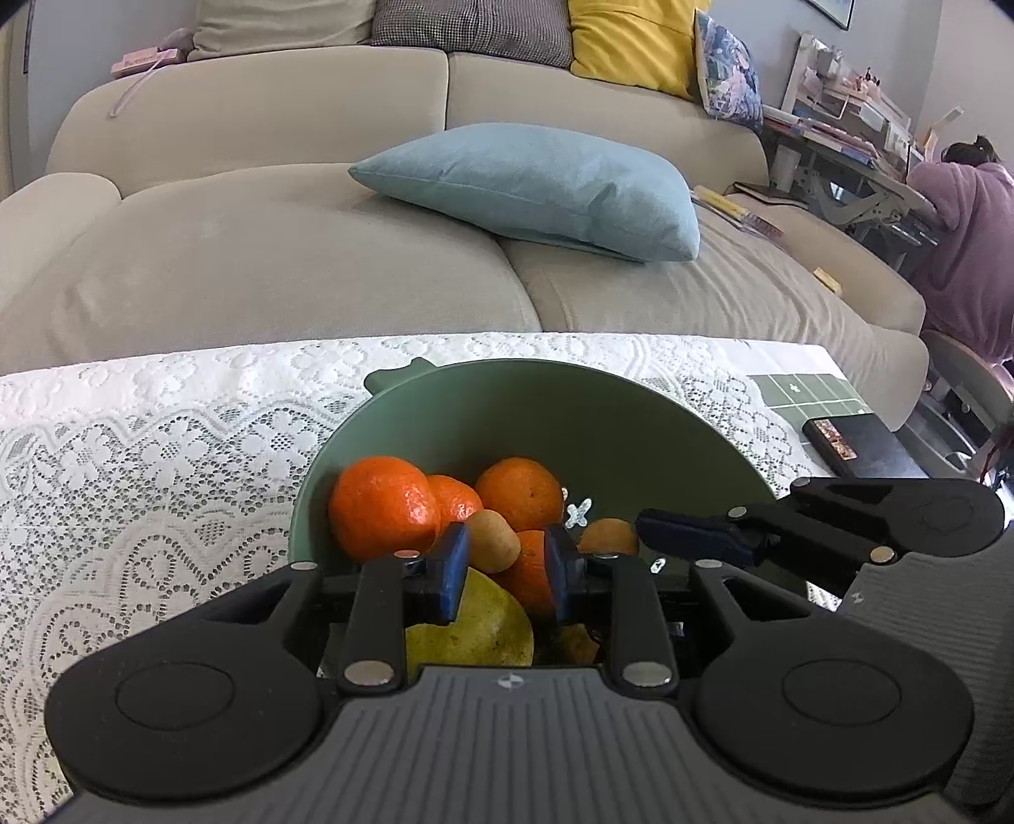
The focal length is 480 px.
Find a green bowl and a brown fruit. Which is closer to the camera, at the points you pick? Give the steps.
Green bowl: pixel (621, 447), depth ≈ 24.5 cm
Brown fruit: pixel (494, 544), depth ≈ 18.0 cm
Depths: 18.0 < 24.5
Closer to the camera: brown fruit
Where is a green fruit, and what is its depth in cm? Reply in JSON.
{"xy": [491, 633], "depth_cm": 14.8}
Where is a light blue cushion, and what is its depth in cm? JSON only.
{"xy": [558, 187], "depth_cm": 51.5}
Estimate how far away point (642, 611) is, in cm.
7.8
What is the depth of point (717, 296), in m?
0.577
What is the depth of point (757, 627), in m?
0.065
